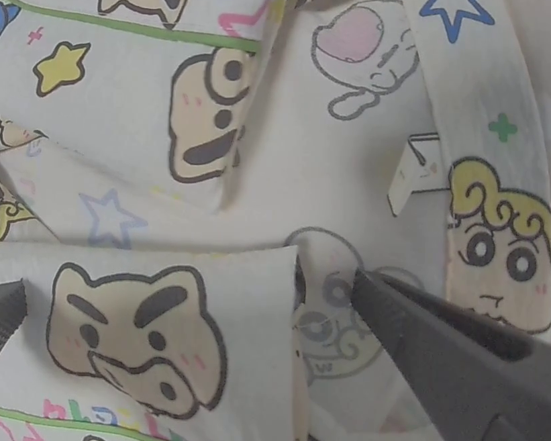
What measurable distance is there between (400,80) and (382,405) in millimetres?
96

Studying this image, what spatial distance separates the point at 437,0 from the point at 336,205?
0.078 metres

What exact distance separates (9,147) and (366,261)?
0.144m

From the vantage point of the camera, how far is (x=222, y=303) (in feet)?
0.268

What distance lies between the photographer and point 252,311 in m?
0.082

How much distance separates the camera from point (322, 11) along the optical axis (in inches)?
4.27

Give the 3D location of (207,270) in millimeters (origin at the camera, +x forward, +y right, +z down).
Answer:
(84, -16, 12)

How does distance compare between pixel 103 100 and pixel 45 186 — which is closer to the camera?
pixel 103 100

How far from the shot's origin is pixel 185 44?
0.078m

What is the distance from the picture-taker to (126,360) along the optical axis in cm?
8.1

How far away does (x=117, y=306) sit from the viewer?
0.265 feet

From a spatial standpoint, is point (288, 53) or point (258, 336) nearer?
point (258, 336)

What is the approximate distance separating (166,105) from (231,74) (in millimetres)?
19

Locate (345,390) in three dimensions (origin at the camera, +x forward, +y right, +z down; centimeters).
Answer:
(10.3, 2.1, 4.9)

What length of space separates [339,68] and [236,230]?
2.41 inches

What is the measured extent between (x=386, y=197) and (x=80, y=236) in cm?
10.3

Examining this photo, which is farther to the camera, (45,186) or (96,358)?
(45,186)

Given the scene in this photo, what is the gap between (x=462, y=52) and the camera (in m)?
0.101

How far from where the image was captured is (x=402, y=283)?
0.291 ft

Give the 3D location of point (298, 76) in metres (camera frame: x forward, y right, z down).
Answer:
(0.108, 0.009, -0.046)

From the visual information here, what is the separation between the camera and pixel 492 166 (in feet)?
0.318
